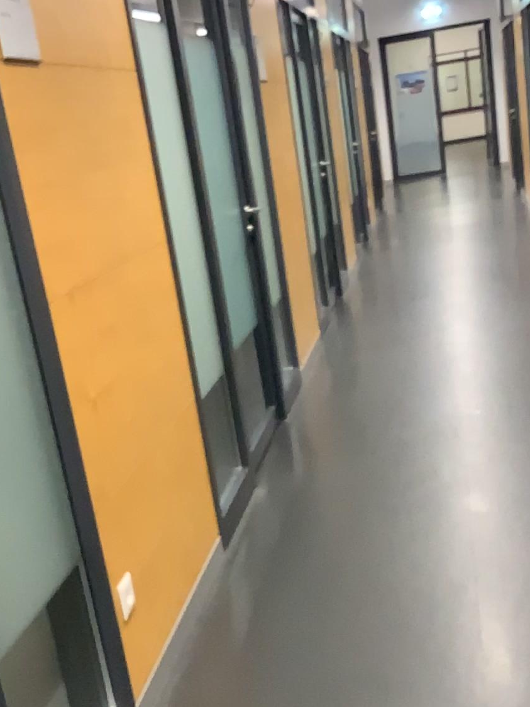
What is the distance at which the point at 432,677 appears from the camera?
248 cm

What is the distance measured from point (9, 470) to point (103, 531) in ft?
1.28

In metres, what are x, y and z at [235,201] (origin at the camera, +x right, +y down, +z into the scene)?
(-0.13, -0.64, 4.32)

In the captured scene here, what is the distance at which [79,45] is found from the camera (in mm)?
2500

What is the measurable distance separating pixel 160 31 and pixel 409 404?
85.9 inches

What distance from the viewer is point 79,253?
92.8 inches

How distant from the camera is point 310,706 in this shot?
96.3 inches

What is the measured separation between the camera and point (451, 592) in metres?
2.90

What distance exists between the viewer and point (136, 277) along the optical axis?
2699 millimetres

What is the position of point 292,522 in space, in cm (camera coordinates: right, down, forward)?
(10, 61, 364)

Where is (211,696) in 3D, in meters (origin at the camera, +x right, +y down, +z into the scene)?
(-0.14, 0.88, 2.55)

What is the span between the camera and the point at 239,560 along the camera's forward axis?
3362 millimetres

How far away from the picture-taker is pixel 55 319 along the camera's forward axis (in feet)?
7.22

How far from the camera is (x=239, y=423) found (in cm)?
389
